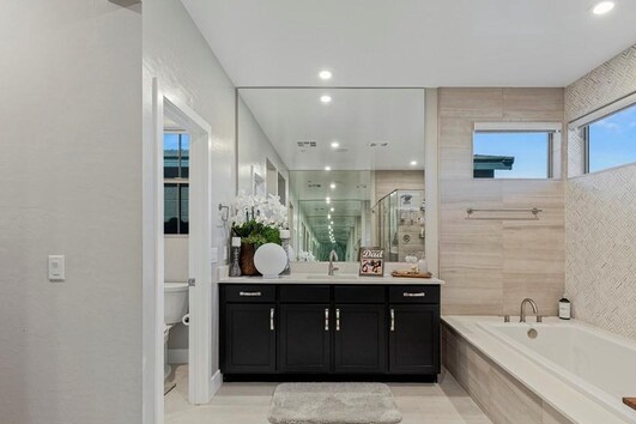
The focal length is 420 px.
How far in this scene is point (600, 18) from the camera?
8.43 feet

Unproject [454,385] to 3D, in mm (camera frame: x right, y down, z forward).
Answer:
(1104, 1397, 3272)

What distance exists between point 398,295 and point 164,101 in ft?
7.27

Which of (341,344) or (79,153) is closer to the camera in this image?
(79,153)

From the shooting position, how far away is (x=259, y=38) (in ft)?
9.65

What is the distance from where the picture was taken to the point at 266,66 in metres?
3.40

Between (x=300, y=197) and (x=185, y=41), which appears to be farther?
(x=300, y=197)

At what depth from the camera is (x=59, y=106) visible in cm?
207

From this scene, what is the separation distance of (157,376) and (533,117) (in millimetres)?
3678

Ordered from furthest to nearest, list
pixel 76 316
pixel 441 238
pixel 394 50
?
1. pixel 441 238
2. pixel 394 50
3. pixel 76 316

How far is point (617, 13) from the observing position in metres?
2.51

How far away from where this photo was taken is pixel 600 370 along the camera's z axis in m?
2.91

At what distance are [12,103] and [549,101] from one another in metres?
4.01

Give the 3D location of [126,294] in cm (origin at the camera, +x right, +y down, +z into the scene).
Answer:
(-90, 39, 200)

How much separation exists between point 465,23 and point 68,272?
8.76 ft

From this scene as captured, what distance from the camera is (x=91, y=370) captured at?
200 centimetres

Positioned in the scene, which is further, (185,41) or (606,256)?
(606,256)

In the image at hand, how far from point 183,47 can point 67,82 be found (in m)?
0.73

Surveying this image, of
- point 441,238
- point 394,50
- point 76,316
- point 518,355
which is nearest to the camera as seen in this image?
point 76,316

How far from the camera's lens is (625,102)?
2.99 m

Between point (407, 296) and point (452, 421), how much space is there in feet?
3.26

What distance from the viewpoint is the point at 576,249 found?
11.7 ft

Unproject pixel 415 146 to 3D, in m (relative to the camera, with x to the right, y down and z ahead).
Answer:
(0.92, -0.61, 3.92)
